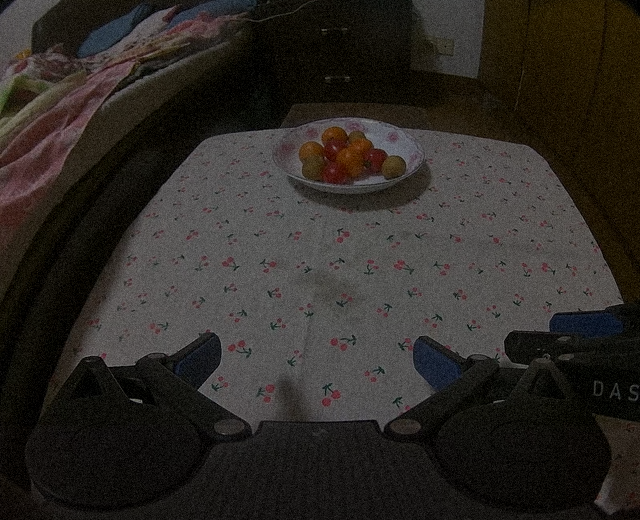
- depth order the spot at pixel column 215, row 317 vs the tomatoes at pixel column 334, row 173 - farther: The tomatoes at pixel column 334, row 173
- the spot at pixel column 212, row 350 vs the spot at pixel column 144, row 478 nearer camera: The spot at pixel column 144, row 478
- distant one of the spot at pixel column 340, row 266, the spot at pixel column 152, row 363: The spot at pixel column 340, row 266
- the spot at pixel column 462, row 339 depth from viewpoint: 21.3 cm
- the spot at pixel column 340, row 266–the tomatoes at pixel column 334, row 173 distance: 11.1 cm
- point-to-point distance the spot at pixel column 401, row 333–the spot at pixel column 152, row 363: 18.1 cm
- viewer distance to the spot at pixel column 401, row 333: 22.2 cm
